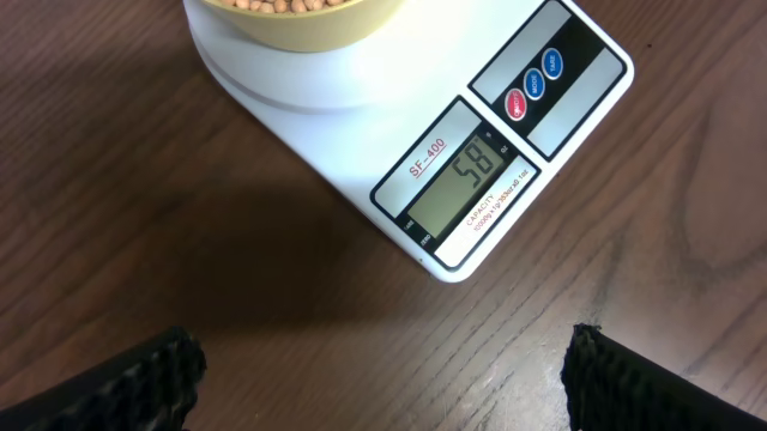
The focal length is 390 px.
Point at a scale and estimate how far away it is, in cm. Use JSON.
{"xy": [438, 115], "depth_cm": 18.8}
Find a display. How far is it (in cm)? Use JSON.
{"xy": [477, 162], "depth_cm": 18.8}
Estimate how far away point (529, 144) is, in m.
0.191
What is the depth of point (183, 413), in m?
0.094
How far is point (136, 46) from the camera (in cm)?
21.6
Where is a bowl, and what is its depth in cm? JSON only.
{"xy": [326, 29], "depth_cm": 14.5}
